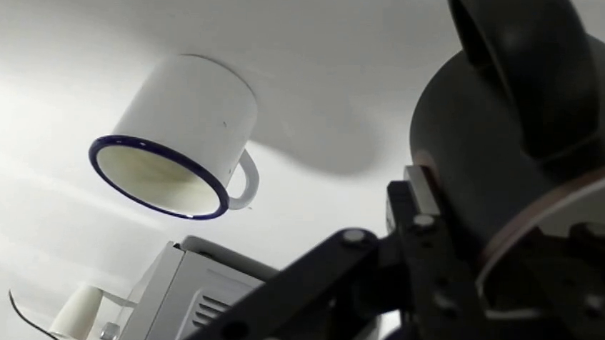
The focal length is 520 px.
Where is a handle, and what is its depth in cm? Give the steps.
Pixel: (521, 34)
Opposite edges: (496, 71), (579, 21)
Span in pixels = √((579 - 496)² + (71 - 21)²) = 97 px
Real span ≈ 2.1 cm
Distance = focal length · real span / span in pixels = 520 · 2.1 / 97 = 11.3 cm
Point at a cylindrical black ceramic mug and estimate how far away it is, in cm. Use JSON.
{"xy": [559, 141], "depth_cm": 11.6}
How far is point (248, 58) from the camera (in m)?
0.33
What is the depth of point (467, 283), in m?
0.10
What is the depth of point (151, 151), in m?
0.28
